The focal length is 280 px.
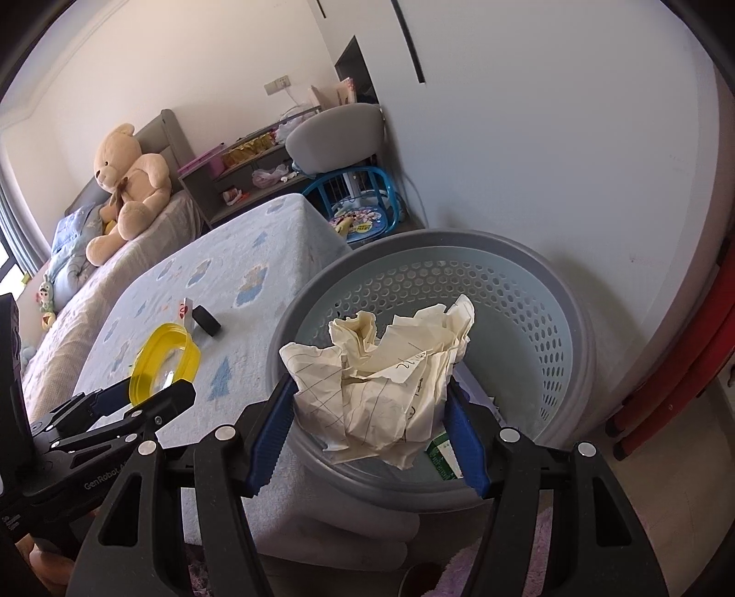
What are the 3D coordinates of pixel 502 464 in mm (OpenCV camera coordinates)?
(38, 44, 64)

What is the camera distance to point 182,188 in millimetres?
1441

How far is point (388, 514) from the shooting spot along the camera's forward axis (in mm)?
230

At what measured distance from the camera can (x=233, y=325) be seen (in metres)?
0.325

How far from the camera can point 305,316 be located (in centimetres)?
26.9

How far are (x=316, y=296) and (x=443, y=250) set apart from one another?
0.145 meters

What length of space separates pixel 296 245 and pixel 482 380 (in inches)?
13.50

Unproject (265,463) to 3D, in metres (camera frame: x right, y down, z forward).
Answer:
(-0.031, 0.048, 0.073)

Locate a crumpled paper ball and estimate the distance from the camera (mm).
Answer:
(381, 377), 109 mm

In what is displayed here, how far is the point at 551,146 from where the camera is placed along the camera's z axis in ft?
0.701

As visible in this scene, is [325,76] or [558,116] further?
[325,76]

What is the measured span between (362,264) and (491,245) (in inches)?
5.43

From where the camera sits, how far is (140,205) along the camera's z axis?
970mm

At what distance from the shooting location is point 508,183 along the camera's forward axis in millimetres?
338

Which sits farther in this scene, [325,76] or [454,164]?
[325,76]

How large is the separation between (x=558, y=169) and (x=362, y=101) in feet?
4.768

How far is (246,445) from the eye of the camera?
0.231 ft

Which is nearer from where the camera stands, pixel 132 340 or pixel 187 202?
pixel 132 340
